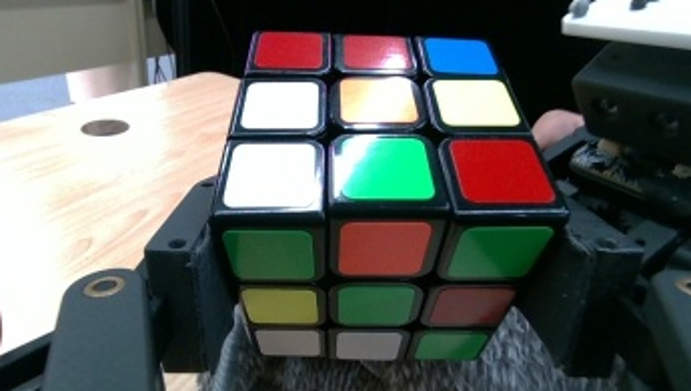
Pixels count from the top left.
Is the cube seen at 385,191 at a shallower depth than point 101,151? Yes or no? yes
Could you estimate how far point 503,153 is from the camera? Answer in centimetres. 8.4 cm
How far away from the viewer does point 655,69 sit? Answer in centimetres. 13.3 cm
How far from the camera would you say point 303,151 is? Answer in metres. 0.082 m
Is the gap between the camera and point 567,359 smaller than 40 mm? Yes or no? no
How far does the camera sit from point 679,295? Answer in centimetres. 6.4 cm
